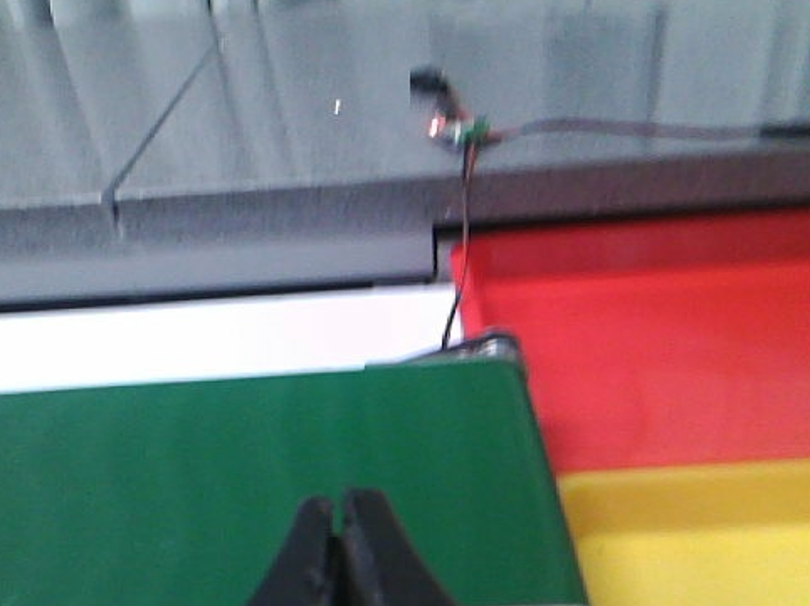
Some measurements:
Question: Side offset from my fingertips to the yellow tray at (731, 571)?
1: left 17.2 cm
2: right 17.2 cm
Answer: 2

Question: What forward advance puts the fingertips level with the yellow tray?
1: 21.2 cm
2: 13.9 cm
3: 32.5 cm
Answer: 1

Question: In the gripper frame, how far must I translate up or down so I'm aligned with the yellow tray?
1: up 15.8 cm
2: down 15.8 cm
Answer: 2

